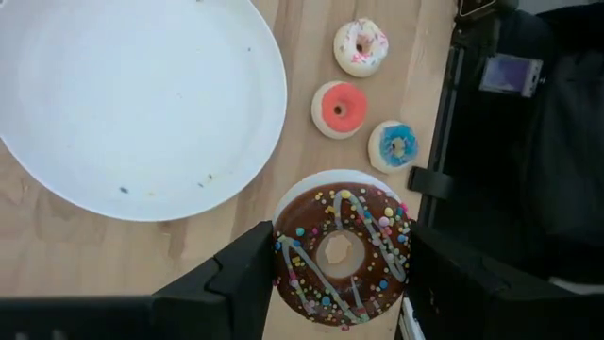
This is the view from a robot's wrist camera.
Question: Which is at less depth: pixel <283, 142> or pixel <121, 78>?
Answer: pixel <121, 78>

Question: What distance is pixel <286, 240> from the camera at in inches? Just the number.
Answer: 3.7

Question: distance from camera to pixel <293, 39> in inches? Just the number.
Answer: 10.8

